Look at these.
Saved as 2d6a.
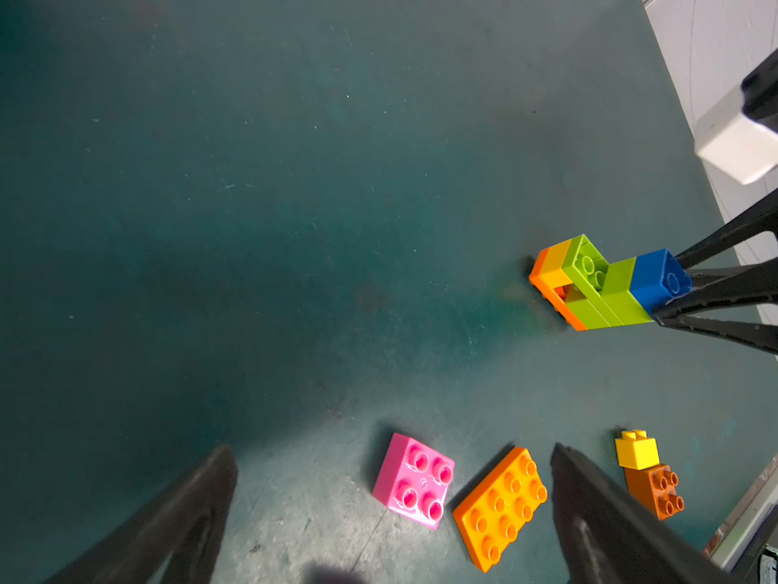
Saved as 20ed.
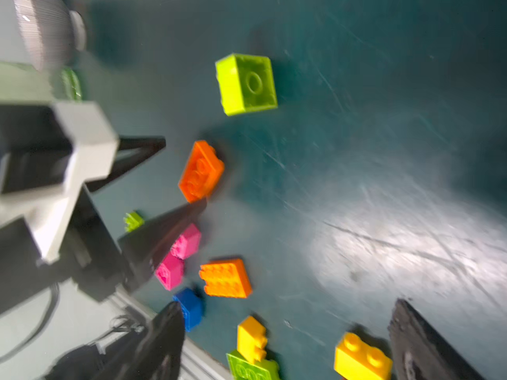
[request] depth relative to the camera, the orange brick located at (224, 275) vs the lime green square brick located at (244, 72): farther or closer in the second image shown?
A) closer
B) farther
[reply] B
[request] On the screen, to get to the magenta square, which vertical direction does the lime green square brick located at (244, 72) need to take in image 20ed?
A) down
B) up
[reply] A
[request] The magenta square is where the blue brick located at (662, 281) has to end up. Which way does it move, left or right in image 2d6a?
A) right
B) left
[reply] B
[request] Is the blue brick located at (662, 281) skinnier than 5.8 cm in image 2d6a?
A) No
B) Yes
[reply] B
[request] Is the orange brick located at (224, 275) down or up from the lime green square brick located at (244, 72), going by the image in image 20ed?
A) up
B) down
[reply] B
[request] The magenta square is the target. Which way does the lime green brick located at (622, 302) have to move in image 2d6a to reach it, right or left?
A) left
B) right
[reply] A
